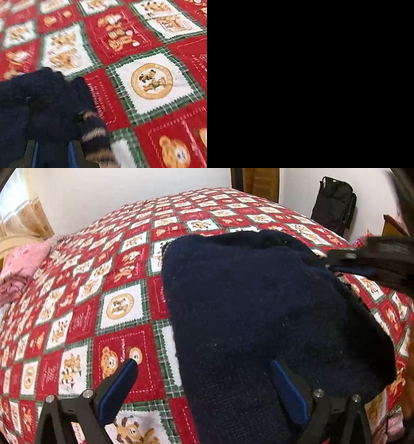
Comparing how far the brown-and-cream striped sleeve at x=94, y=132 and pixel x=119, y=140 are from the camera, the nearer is the brown-and-cream striped sleeve at x=94, y=132.
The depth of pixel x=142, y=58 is 25.7 centimetres.
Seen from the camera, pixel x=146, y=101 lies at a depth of 21.4 centimetres.
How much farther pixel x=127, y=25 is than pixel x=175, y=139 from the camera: 13.9 centimetres.
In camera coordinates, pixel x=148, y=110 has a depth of 20.6 centimetres.
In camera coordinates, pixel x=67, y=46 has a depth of 32.1 centimetres.
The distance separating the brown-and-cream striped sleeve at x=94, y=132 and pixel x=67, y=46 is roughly 21.3 centimetres.
